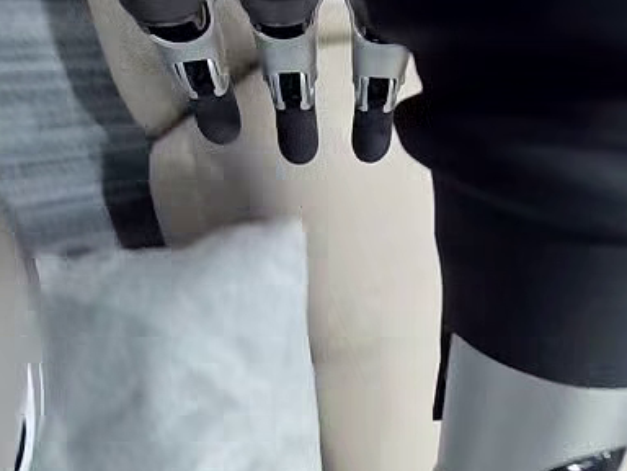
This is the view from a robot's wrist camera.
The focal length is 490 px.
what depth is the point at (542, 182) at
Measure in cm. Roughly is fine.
around 6 centimetres

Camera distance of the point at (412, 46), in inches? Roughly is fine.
around 3 inches

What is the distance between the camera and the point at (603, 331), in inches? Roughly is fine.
around 3 inches

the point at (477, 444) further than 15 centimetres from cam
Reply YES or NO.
NO

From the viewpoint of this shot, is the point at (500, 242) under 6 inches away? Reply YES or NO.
YES

